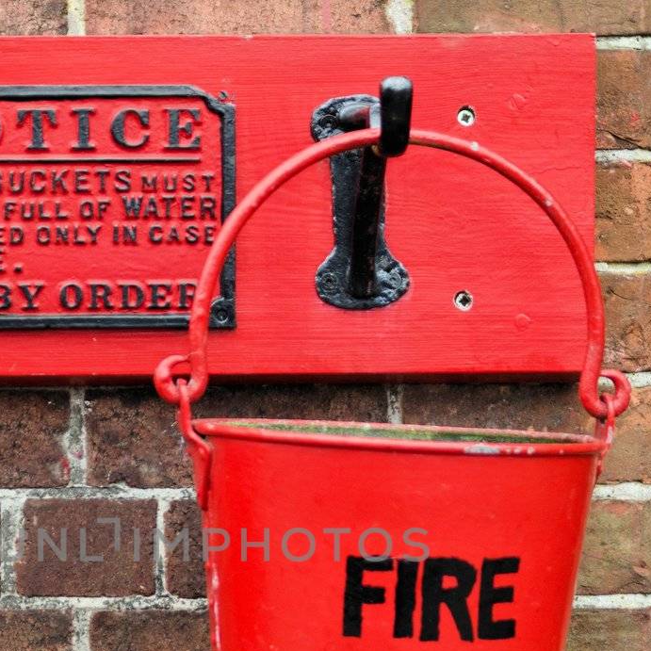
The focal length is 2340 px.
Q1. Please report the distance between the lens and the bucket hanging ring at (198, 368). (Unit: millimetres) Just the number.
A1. 1478

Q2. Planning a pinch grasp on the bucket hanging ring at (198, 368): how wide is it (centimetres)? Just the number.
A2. 25.2

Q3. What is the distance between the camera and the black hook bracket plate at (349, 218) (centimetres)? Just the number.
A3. 166.9

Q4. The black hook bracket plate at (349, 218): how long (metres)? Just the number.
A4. 0.152

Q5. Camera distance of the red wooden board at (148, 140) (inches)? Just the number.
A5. 65.7

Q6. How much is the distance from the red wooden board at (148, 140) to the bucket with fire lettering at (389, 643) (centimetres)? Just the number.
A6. 43.9

